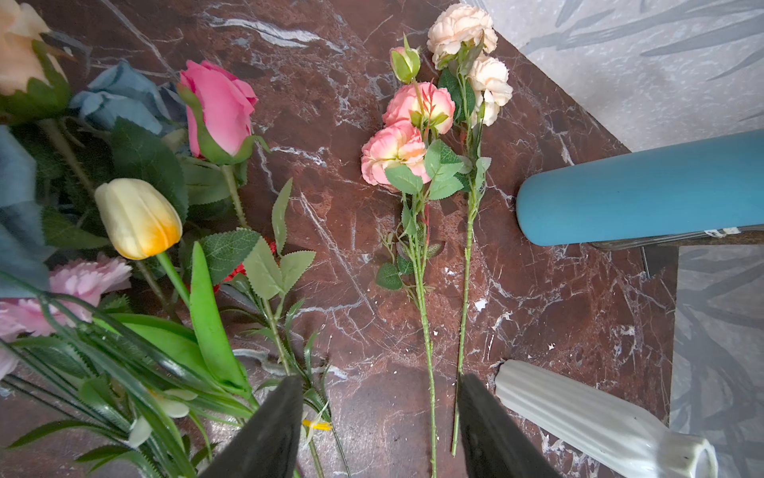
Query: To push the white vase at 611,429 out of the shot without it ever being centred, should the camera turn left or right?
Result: left
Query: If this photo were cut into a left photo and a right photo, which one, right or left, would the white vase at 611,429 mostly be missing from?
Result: left
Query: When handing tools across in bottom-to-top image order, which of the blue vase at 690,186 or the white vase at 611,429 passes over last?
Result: the blue vase
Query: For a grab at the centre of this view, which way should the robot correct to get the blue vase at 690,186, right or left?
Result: right
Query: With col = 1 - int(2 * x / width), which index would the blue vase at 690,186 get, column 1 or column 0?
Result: column 0
